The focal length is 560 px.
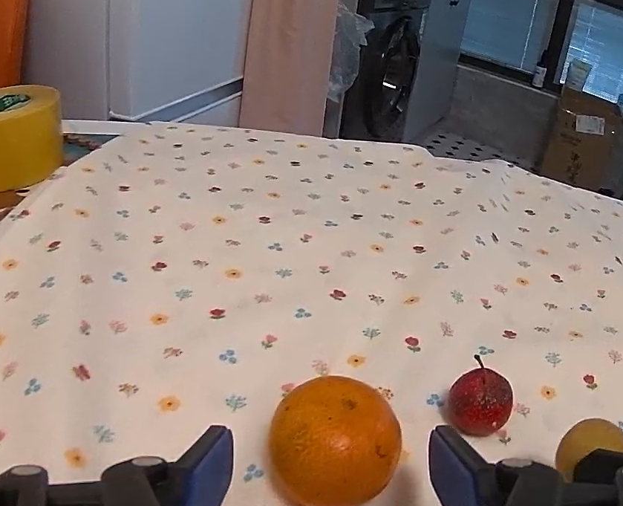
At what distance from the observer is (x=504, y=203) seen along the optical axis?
37.1cm

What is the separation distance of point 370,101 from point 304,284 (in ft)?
5.01

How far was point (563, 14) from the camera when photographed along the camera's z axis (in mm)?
2293

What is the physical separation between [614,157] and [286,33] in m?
1.71

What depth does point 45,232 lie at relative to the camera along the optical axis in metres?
0.26

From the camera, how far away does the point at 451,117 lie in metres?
2.69

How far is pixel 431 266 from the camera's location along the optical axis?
11.28 inches

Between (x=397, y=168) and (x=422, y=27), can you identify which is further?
(x=422, y=27)

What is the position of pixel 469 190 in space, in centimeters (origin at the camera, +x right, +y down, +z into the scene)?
(10.7, -4.4, 36.6)

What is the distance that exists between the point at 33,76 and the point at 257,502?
93.3 cm

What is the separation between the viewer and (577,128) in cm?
215.3

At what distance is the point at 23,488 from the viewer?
3.16 inches

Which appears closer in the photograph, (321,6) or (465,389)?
(465,389)

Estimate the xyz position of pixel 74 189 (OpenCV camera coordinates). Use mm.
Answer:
(-131, -38, 287)

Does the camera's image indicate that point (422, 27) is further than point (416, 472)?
Yes

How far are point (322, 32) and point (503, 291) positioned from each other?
3.297ft

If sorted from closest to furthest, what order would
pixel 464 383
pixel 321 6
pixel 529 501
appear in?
pixel 529 501 < pixel 464 383 < pixel 321 6

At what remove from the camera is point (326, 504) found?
15.3cm

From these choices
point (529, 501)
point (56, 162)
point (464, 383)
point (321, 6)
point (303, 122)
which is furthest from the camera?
point (303, 122)

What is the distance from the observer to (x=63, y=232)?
251 mm

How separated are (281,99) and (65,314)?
1.00 m

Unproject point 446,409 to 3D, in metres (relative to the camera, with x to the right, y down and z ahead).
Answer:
(0.053, 0.061, 0.206)

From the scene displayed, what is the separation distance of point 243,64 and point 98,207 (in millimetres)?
875
